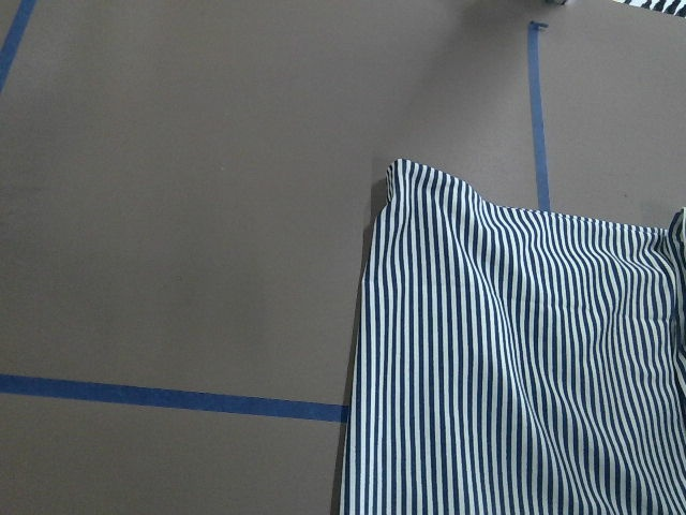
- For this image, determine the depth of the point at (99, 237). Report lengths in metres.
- 0.313 m
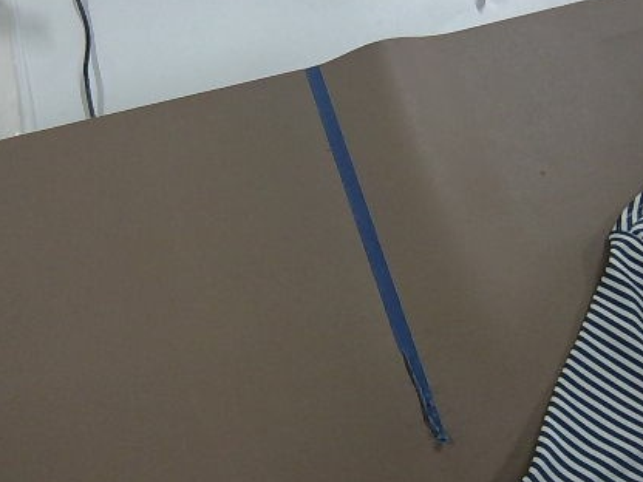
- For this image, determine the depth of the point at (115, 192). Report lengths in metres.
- 0.449 m
